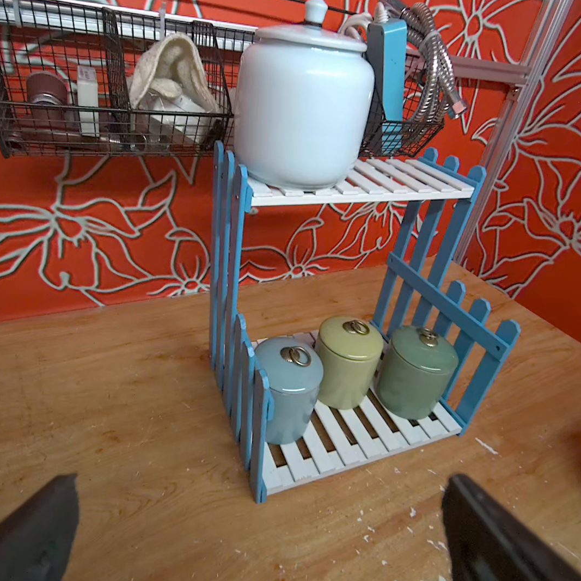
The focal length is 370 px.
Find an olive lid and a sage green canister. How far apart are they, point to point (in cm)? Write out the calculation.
Olive lid: at (349, 336), depth ≈ 44.5 cm
Sage green canister: at (422, 360), depth ≈ 43.4 cm
Difference in the image plane ≈ 8.7 cm
Depth difference = 44.5 − 43.4 = 1.1 cm
Total distance = √(difference in the image plane² + depth difference²) = √(8.7² + 1.1²) = 8.8 cm
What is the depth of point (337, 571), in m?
0.339
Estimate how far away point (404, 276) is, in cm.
54.5
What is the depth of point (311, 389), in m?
0.385
